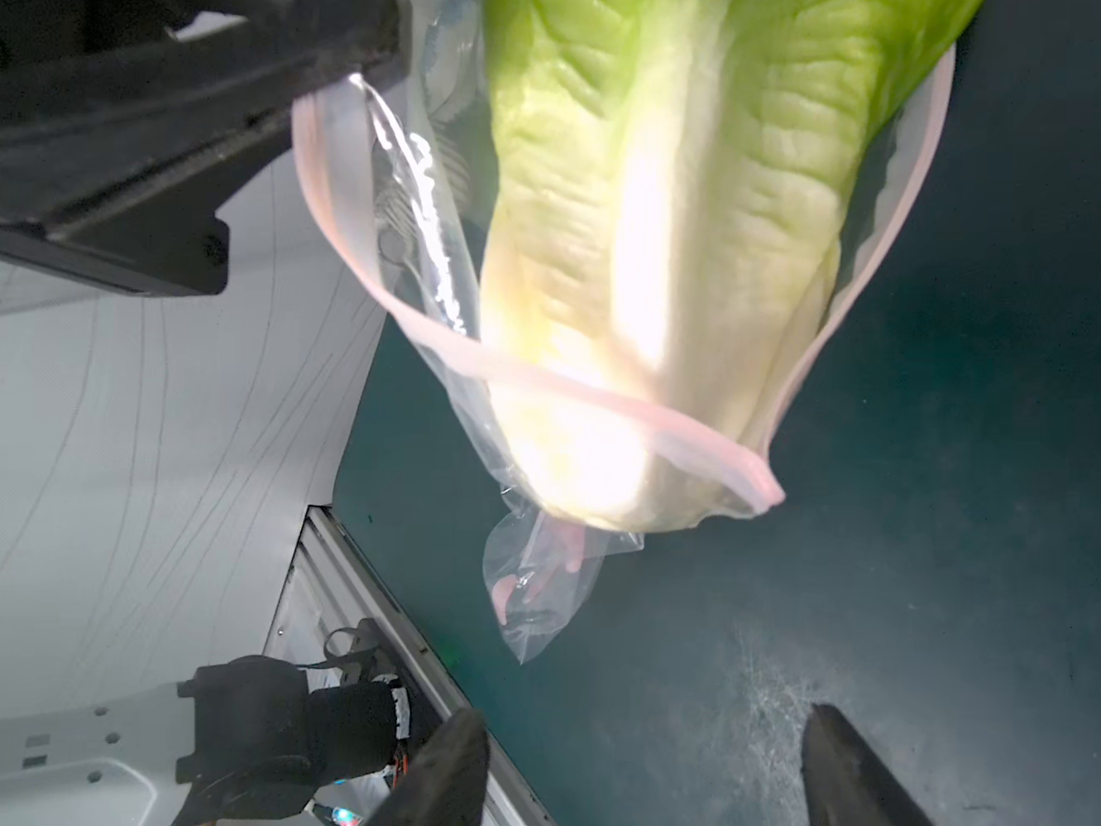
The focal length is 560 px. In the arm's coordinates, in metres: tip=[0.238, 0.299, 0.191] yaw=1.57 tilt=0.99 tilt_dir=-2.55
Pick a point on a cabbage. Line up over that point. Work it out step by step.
Cabbage: pixel (701, 73)
Where the gripper would land: (925, 671)
Error right in the image ≈ 0.027 m, ignoring height (the point only appears left of the landing spot because of the viewpoint)
Error up in the image ≈ 0.108 m
Image right, in the arm's axes = (cos(yaw), sin(yaw)) = (cos(1.57), sin(1.57)) = (0.001, 1.000)
Image up, in the arm's axes = (-sin(yaw), cos(yaw)) = (-1.000, 0.001)
Move = error right × image right + error up × image up = 0.027 × (0.001, 1.000) + 0.108 × (-1.000, 0.001) = (-0.108, 0.027) m
Goal = tip + move = (0.238, 0.299) + (-0.108, 0.027) = (0.130, 0.326) m
Length of the move = √((-0.108)² + 0.027²) = 0.111 m
Already lined up (within 0.02 m)? 0.111 ≥ 0.02, so no
